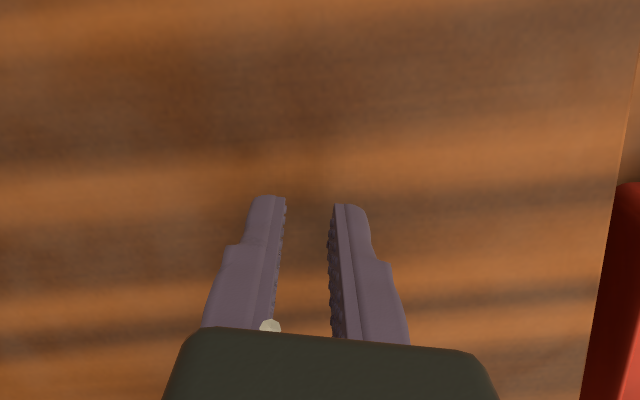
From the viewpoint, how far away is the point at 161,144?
172 millimetres

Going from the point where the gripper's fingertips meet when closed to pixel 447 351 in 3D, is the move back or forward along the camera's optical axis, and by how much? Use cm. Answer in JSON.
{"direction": "back", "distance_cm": 11.8}

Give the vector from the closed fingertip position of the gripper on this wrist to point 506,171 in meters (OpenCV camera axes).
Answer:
(0.072, -0.018, 0.008)

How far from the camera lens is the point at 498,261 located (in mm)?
192

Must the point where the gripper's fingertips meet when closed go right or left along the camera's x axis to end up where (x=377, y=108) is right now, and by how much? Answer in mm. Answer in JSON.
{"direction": "right", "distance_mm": 24}

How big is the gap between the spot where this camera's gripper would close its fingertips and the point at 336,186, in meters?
0.019

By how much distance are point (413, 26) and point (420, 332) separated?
12.3 cm

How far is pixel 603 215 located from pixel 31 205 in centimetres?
21.6

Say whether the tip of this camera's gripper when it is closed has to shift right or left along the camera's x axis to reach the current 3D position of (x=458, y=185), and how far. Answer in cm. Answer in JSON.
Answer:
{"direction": "right", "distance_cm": 5.6}

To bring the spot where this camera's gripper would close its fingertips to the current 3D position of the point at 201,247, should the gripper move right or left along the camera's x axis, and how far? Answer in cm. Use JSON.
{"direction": "left", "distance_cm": 4.2}

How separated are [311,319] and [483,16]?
0.431 ft

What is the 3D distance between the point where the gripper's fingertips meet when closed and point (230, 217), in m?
0.033

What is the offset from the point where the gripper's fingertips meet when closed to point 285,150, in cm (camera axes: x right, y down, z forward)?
(-0.8, -2.5, 0.5)

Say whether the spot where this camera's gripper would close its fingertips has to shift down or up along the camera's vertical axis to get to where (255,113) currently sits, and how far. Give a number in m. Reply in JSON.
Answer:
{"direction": "up", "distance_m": 0.037}

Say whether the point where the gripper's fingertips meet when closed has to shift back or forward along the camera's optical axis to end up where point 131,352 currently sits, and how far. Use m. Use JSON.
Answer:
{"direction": "forward", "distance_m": 0.042}

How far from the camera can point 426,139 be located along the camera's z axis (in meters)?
0.172

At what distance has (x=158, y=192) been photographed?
0.590 ft

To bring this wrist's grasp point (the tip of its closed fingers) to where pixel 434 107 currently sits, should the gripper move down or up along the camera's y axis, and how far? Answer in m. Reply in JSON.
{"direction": "up", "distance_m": 0.039}

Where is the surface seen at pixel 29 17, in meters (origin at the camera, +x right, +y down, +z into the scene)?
(-0.093, -0.059, 0.155)

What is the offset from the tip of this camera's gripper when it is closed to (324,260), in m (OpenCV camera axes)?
(0.006, 0.016, 0.023)
